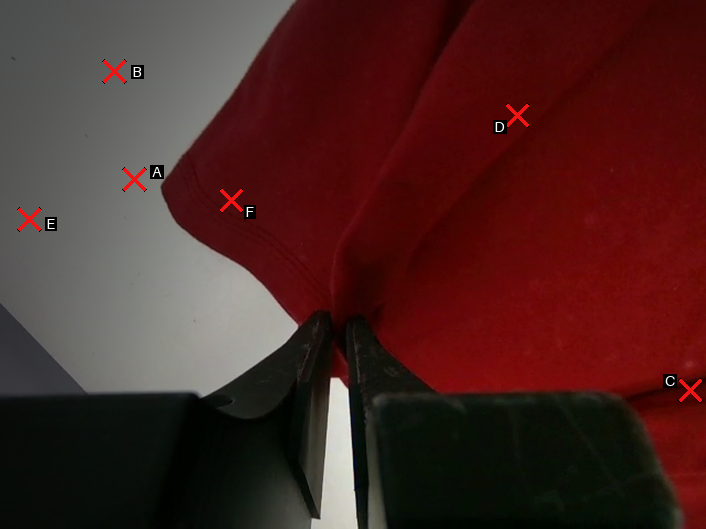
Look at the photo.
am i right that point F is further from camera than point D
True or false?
True

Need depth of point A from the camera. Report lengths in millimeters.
198 millimetres

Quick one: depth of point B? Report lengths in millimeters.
174 millimetres

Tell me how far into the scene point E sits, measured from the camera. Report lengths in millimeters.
243 millimetres

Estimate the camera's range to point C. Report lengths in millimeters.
143 millimetres

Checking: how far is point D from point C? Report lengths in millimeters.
110 millimetres

